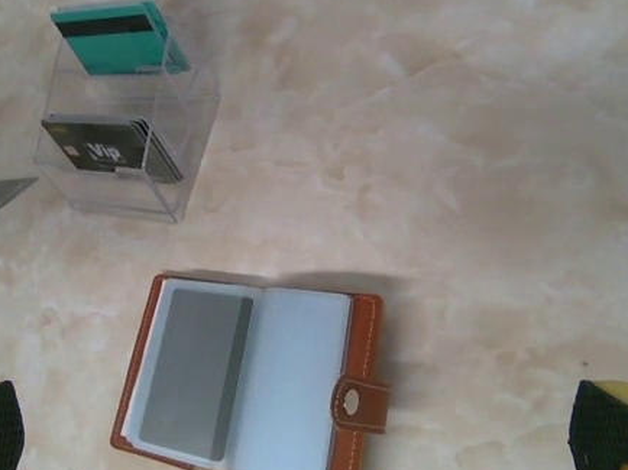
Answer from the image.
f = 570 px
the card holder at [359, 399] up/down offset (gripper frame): 11 cm down
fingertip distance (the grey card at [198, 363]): 23 cm
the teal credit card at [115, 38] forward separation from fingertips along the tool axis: 32 cm
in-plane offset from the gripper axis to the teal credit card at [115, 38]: 12 cm left, then 0 cm up
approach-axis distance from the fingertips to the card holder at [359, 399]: 11 cm
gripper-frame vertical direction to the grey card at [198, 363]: down
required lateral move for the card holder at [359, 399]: right
